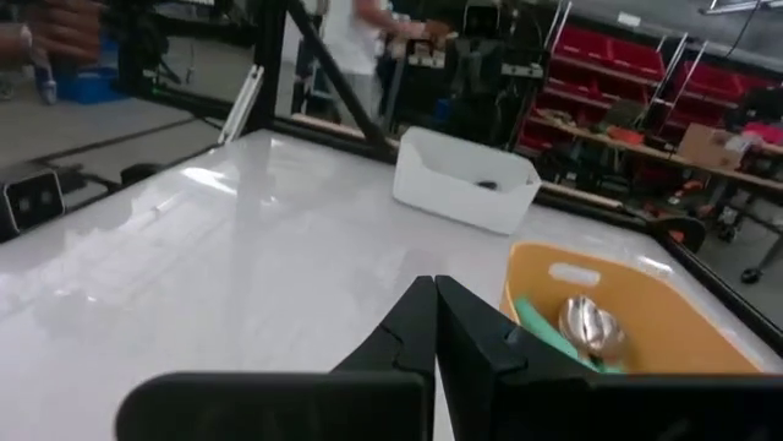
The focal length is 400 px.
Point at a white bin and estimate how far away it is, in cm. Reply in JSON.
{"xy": [444, 163], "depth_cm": 63.4}
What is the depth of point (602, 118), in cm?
400.3
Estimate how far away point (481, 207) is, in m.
0.53
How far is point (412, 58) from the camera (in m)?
0.52
